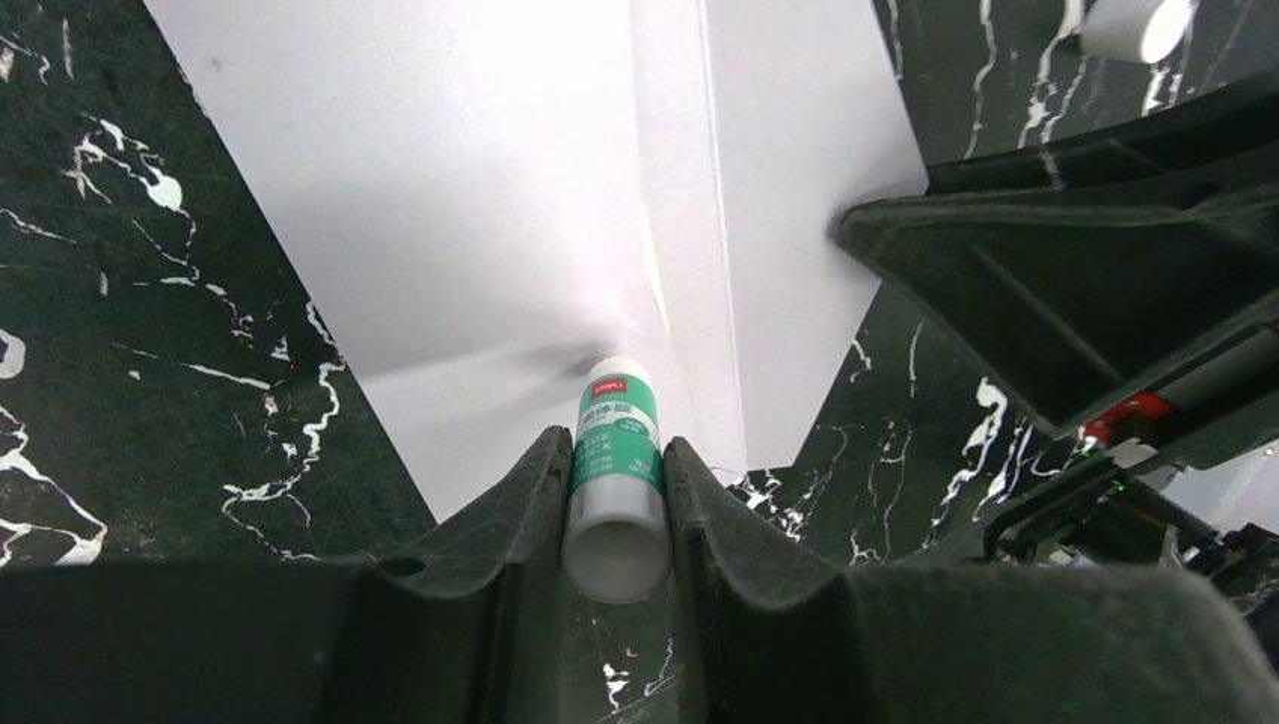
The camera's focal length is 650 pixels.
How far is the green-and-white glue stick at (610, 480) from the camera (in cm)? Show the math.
Physical size ≈ 1.7 cm
Opposite edges: (572, 480), (662, 480)
Apparent size = 662 - 572 = 90 px
Depth = focal length * physical size / apparent size = 650 * 1.7 / 90 = 12.3 cm
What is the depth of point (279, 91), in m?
0.13
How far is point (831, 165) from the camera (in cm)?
19.7
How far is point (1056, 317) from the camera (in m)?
0.17
